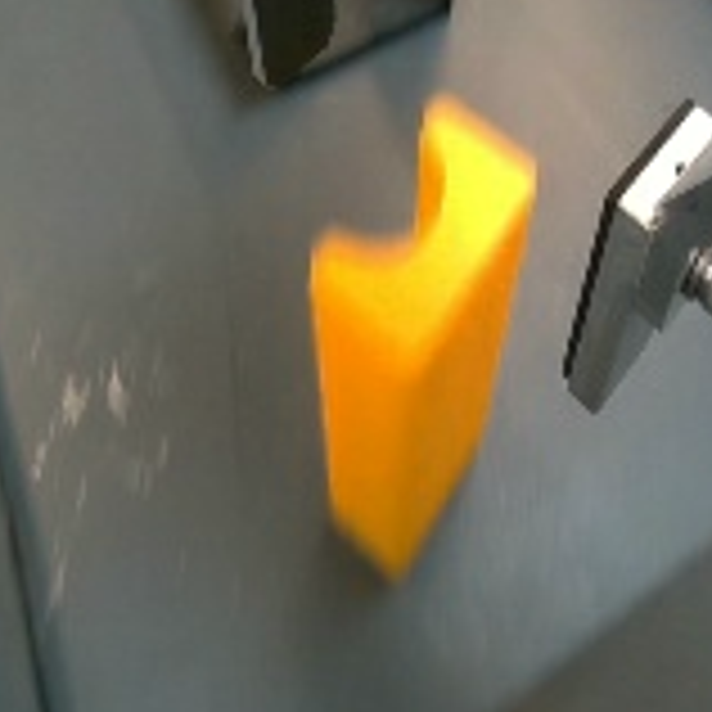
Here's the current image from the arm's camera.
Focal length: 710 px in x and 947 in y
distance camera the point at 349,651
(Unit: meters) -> 0.215 m
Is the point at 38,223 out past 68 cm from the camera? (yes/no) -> no
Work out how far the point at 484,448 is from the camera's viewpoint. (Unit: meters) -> 0.240 m
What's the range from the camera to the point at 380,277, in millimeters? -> 146 mm
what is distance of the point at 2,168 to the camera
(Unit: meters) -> 0.291 m
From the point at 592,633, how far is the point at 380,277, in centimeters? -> 12.3 cm
